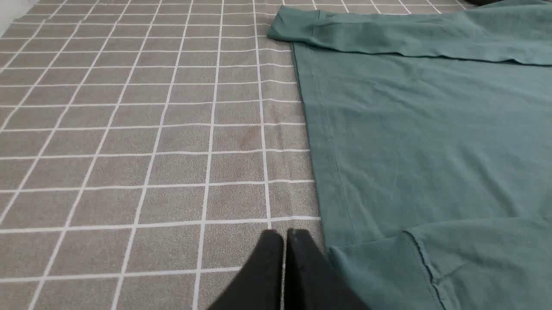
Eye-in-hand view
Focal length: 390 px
[request] Seen from the camera, which is farther off, pixel (141, 122) or pixel (495, 17)?
[reply] pixel (495, 17)
[request] From the camera's point of view, which is nearer: pixel (429, 68) or pixel (476, 196)?
[reply] pixel (476, 196)
[request] Can you measure pixel (476, 196) to pixel (495, 17)? In cm, please. Write numbers in words.
[reply] thirty-two centimetres
[request] Report the depth value at pixel (209, 132). In cm, please. Write numbers in words.
[reply] thirty-six centimetres
[request] Pixel (406, 295) further away than pixel (142, 182)? True or false?
[reply] false
